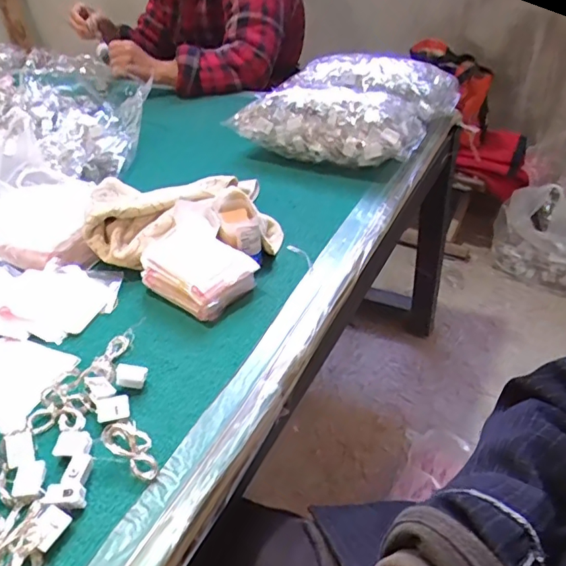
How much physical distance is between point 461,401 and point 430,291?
25.8cm

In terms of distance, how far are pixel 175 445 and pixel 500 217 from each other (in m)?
1.252

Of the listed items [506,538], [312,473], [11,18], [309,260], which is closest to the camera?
[506,538]

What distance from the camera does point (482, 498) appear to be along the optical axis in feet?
0.855

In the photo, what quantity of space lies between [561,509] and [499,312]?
1.185m

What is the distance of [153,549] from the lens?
1.190ft

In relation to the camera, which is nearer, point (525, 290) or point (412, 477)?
point (412, 477)

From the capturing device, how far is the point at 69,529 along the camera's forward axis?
0.383 m

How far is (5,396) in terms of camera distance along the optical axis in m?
0.492

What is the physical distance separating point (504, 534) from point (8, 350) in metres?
0.498

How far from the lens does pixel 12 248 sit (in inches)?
25.08

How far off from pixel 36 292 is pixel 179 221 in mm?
183

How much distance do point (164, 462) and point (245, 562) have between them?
7.80 inches

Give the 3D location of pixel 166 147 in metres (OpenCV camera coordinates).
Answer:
(-0.204, -0.237, 0.896)

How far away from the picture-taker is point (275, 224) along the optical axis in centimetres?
67.5

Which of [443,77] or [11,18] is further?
[11,18]

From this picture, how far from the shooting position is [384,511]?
50.1cm

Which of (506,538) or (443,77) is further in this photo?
(443,77)

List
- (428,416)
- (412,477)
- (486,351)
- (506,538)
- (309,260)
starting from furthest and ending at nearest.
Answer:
1. (486,351)
2. (428,416)
3. (412,477)
4. (309,260)
5. (506,538)

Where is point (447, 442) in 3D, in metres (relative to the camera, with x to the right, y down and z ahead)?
(0.299, 0.290, 0.931)

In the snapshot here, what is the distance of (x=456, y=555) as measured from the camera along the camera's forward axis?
0.769 feet

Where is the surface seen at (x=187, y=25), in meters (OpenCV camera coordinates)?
(-0.248, -0.668, 1.332)

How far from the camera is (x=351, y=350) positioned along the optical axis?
4.337ft
